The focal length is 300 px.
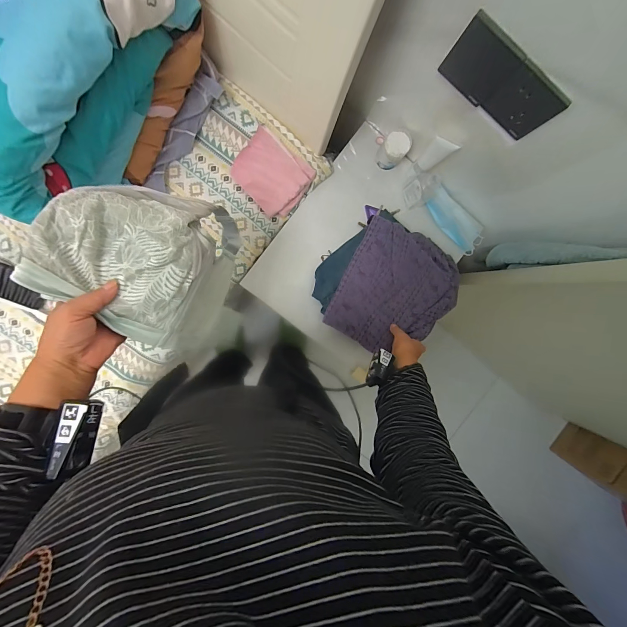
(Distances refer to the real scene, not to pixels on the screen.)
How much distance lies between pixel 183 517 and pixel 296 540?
0.207 feet

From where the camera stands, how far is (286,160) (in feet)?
2.03

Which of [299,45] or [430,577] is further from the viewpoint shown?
[299,45]

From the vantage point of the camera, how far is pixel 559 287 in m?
1.02

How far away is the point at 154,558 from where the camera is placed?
0.15 meters

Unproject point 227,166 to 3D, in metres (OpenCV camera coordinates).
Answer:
(-0.188, -0.324, 0.655)

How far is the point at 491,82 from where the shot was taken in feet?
1.38

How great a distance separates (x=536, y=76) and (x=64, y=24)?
1.910ft

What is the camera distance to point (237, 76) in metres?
0.58

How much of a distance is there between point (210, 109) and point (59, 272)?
0.50m

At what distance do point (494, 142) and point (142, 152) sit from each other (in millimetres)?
661

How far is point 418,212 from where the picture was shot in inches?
27.85

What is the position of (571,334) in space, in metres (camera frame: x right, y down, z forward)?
(0.910, 0.073, 1.053)

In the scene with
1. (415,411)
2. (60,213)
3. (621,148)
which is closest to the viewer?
(60,213)

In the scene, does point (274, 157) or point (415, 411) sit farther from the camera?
point (274, 157)

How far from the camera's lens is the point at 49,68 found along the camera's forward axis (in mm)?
358

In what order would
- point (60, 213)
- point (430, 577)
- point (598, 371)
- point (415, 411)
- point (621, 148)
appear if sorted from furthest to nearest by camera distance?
point (598, 371) → point (621, 148) → point (415, 411) → point (60, 213) → point (430, 577)

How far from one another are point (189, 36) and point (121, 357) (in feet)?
2.08

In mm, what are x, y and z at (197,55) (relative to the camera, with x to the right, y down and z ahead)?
(-198, -439, 507)

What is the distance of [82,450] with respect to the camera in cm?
28.0

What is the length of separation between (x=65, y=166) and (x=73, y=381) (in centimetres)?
35.0

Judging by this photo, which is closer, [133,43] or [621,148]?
[133,43]

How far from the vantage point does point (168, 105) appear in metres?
0.57
